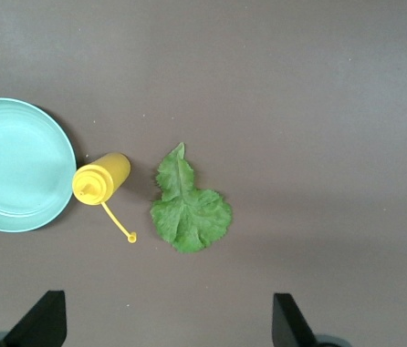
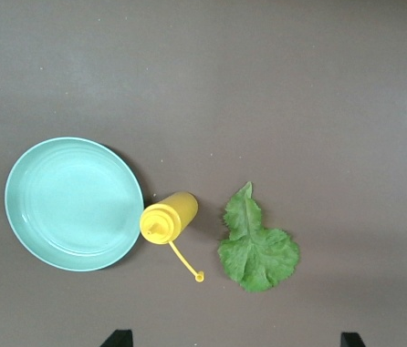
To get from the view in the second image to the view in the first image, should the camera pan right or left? right
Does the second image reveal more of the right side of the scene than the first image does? no
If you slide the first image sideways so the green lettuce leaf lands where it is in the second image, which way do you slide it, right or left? right
